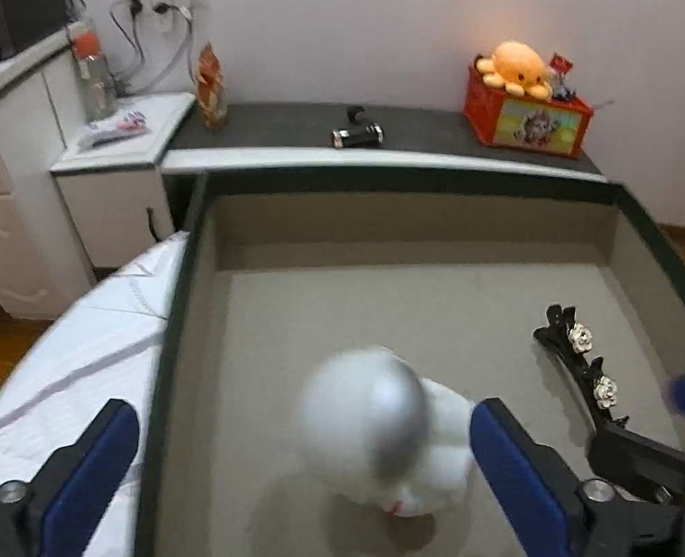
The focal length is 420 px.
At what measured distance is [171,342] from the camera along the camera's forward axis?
0.493 ft

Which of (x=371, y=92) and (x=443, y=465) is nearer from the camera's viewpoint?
(x=443, y=465)

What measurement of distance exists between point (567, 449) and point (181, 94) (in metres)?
1.254

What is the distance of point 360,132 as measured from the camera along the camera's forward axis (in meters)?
0.960

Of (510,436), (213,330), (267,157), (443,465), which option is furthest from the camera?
(267,157)

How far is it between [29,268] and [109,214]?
0.269 metres

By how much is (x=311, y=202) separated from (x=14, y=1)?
1026mm

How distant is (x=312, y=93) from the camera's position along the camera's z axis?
114.3 centimetres

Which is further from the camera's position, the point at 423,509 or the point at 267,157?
the point at 267,157

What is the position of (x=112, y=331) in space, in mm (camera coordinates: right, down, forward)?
(-127, 29, 208)

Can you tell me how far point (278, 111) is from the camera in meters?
1.104

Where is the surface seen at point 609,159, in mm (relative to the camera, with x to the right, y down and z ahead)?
(1004, -438, 1299)

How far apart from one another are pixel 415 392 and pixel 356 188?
0.479 ft

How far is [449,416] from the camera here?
126 millimetres

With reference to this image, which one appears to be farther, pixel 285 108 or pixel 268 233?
pixel 285 108

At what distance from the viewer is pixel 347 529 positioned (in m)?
0.149

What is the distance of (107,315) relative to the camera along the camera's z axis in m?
0.215

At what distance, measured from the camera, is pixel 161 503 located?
115mm

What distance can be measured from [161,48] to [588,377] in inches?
49.24

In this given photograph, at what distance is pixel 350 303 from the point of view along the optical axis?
0.231 m

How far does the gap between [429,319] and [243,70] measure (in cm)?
109.6

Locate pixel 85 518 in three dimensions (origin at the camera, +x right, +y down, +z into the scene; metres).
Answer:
(-0.053, 0.052, 0.067)

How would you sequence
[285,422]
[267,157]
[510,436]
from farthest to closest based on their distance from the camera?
[267,157]
[285,422]
[510,436]
